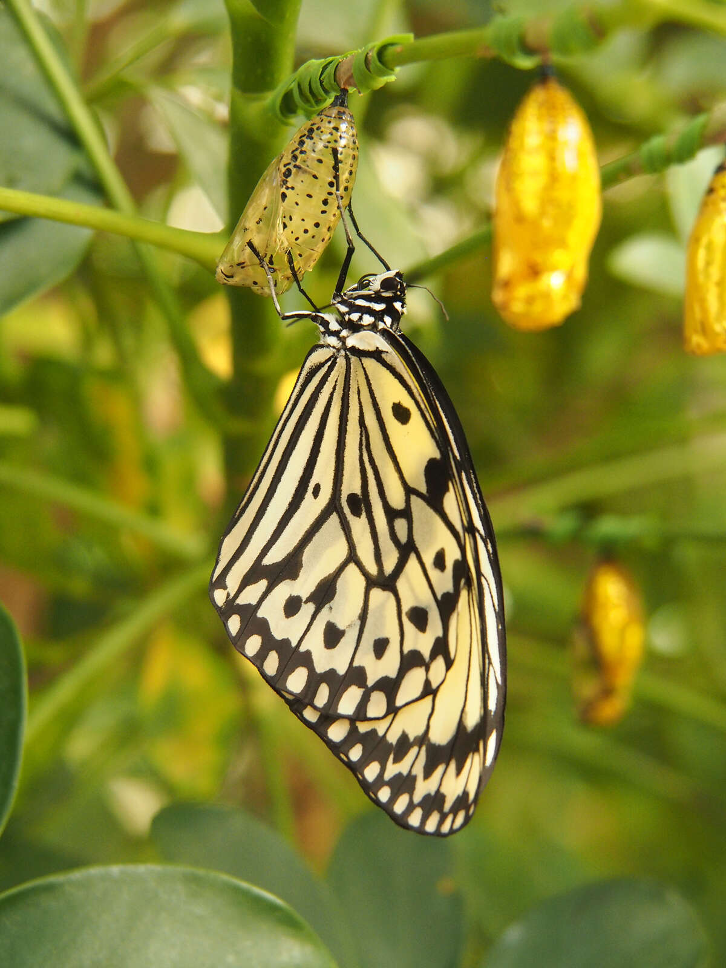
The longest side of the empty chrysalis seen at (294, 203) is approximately 3 centimetres.
